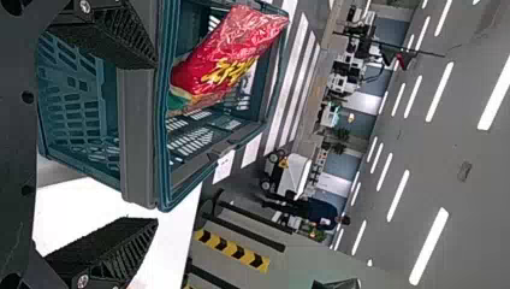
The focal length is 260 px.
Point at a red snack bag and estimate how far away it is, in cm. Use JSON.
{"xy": [206, 75], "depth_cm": 32.2}
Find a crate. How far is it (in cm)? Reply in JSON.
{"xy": [149, 153], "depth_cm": 21.7}
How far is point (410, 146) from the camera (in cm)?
628.4
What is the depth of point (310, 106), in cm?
694.2
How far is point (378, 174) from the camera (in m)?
9.010
